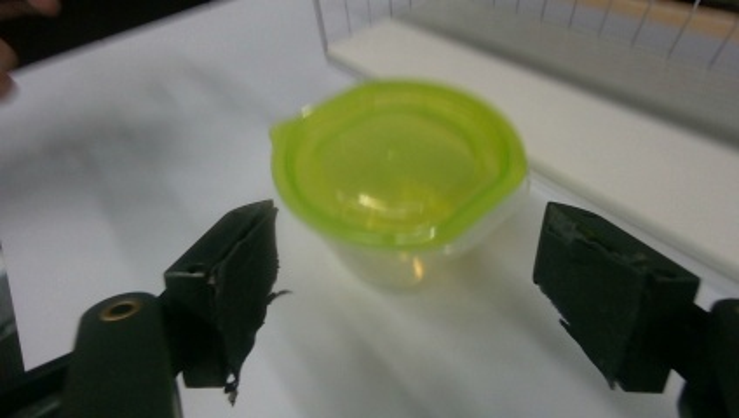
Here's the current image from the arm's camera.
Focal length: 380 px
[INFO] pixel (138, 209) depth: 24 centimeters
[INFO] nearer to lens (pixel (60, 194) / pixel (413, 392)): pixel (413, 392)
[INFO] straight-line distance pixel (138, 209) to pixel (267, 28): 26 centimeters
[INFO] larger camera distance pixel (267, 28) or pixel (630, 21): pixel (267, 28)
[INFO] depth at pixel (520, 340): 16 centimeters
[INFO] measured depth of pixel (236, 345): 7 centimeters
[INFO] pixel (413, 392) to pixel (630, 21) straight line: 34 centimeters
